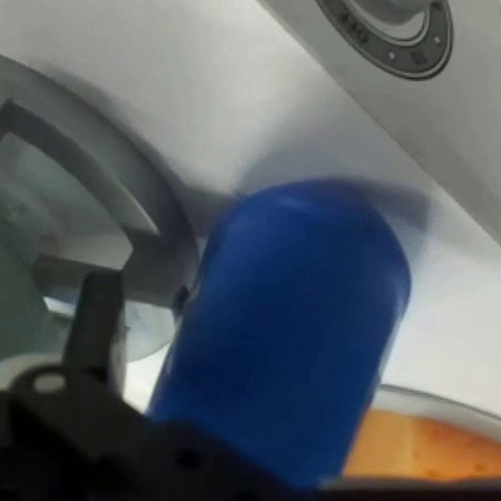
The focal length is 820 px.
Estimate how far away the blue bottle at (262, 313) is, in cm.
17.2
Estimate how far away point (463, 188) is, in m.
0.187
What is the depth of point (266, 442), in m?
0.150
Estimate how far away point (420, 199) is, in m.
0.184
